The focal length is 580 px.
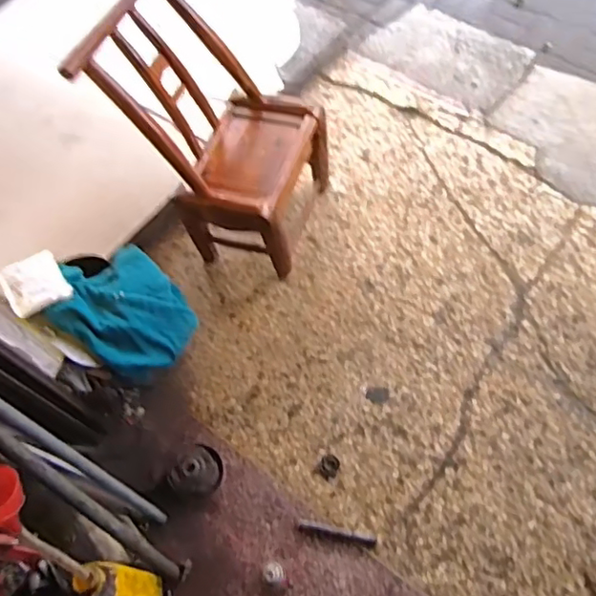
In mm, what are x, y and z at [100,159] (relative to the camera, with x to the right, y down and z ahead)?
(-665, -469, 2004)

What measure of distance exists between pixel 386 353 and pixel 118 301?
0.72m

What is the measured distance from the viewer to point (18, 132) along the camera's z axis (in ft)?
6.19

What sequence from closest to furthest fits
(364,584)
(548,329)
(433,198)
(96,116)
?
(364,584) → (548,329) → (433,198) → (96,116)

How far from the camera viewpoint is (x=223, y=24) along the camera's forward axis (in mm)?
2197

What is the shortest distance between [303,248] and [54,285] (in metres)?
0.71

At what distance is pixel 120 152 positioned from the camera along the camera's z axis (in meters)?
2.05

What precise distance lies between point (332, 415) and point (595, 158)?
130.2 centimetres

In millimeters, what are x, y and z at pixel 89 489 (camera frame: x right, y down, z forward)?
(-415, 382, 1161)

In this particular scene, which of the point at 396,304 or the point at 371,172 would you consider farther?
the point at 371,172

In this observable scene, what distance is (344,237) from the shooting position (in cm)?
181.4

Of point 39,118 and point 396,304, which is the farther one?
point 39,118

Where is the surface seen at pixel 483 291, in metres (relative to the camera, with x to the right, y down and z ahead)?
(0.550, -0.018, 1.703)

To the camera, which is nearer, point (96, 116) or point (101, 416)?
point (101, 416)

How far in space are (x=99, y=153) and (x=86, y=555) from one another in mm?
1306

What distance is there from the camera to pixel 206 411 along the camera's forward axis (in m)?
1.56

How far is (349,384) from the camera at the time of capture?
1.58m

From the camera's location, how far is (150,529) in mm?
1440

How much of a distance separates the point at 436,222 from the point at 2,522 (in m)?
1.44

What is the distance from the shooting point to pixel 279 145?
1640mm

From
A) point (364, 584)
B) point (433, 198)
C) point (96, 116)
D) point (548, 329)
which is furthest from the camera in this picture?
point (96, 116)

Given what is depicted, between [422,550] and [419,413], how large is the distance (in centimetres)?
34.3

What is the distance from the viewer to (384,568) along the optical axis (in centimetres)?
135.1
